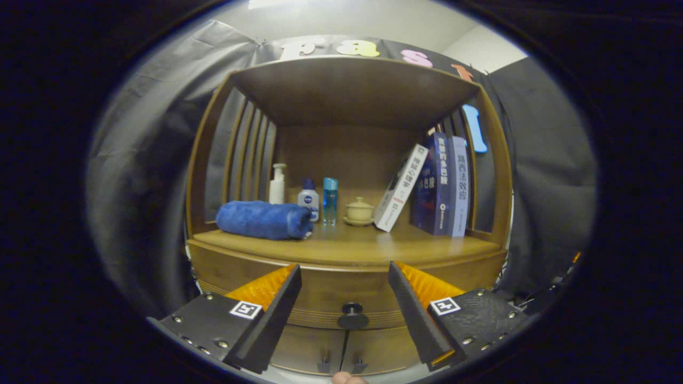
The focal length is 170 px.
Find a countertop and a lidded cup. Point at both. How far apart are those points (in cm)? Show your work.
Countertop: pixel (347, 245), depth ≈ 26.7 cm
Lidded cup: pixel (359, 211), depth ≈ 44.4 cm
Difference in the image plane ≈ 5.8 cm
Depth difference = 44.4 − 26.7 = 17.7 cm
Straight-line distance = √(difference in the image plane² + depth difference²) = √(5.8² + 17.7²) = 18.6 cm
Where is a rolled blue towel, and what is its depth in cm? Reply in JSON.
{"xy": [264, 219], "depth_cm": 26.0}
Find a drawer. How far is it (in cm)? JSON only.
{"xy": [341, 298], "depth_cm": 18.3}
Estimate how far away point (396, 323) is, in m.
0.18
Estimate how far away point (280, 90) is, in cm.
32.1
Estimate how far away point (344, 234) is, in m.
0.34
